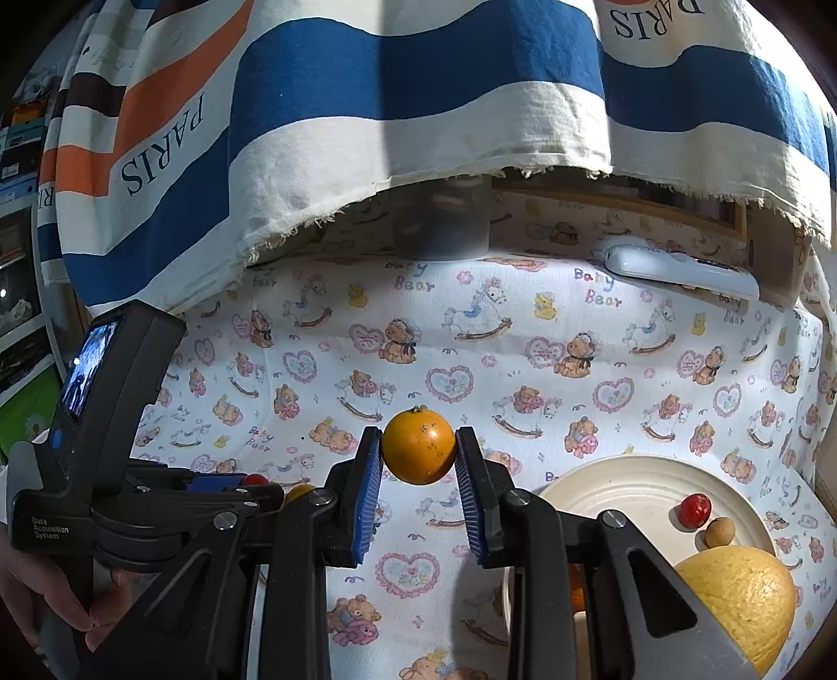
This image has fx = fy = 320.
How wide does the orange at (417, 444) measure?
2.6 centimeters
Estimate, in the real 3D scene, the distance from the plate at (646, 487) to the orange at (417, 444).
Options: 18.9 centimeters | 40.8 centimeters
18.9 centimeters
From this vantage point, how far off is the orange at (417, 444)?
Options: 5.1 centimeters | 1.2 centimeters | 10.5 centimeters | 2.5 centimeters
10.5 centimeters
